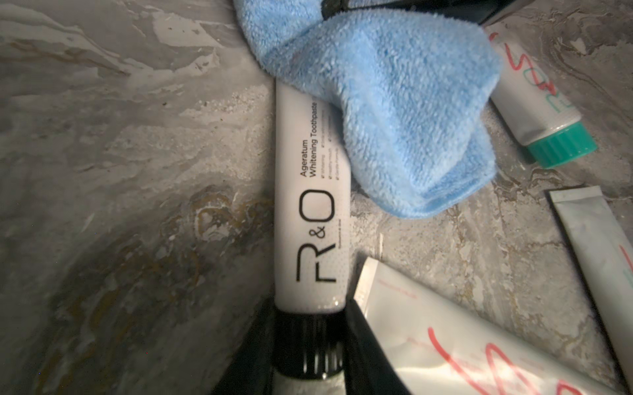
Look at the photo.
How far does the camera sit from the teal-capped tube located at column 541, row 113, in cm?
15

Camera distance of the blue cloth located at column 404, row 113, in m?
0.10

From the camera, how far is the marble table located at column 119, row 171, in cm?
10

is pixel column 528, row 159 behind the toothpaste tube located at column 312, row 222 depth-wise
yes

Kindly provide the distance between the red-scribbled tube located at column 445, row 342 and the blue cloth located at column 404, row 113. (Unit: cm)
10

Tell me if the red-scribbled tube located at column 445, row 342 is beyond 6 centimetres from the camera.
yes

